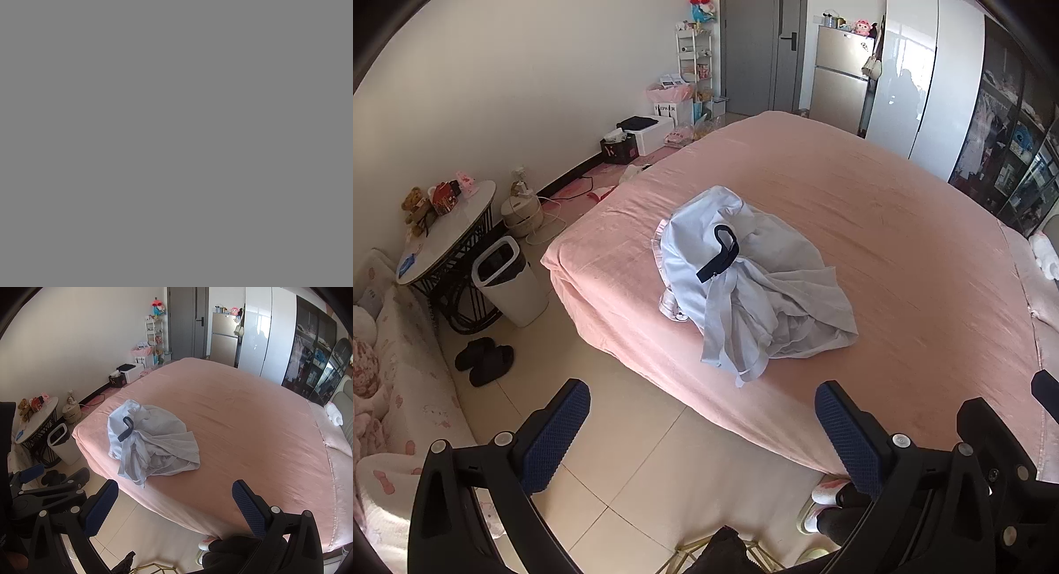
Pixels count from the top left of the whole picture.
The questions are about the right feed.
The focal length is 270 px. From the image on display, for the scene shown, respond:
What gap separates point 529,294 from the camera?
38.76 inches

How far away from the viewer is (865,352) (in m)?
0.445

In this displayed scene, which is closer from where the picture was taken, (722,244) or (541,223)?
(722,244)

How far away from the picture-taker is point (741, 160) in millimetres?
823

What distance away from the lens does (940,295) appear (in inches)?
20.33

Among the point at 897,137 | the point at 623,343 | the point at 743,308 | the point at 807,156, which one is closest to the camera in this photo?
the point at 743,308

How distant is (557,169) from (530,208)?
40.3cm

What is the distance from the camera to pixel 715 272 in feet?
1.282

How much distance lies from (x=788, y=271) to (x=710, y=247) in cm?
13.6

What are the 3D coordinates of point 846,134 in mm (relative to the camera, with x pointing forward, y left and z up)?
(1073, -729, 898)

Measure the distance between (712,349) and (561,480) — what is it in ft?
2.547

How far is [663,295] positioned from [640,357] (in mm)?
170

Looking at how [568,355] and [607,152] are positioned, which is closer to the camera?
[568,355]

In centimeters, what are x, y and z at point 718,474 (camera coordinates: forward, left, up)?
(74.9, -4.5, -50.0)

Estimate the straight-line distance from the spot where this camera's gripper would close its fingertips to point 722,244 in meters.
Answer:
0.293

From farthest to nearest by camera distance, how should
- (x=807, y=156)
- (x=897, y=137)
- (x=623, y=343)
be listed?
(x=897, y=137) > (x=807, y=156) > (x=623, y=343)

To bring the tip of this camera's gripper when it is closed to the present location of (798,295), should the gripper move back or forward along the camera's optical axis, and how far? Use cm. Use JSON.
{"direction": "forward", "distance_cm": 28.6}

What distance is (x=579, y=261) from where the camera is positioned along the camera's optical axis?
1.829 ft

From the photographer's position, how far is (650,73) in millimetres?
1642

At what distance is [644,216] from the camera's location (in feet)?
2.118

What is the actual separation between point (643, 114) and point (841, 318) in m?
2.215

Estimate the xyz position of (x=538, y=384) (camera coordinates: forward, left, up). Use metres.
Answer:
(0.917, 0.638, -0.284)

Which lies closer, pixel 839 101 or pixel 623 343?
pixel 623 343

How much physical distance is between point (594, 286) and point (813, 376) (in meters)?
0.442

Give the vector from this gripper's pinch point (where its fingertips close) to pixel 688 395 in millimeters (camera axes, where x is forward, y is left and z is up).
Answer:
(463, 34, -152)

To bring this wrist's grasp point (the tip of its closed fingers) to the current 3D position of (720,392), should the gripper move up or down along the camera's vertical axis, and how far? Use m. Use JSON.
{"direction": "down", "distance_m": 0.116}

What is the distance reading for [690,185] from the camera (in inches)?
28.73
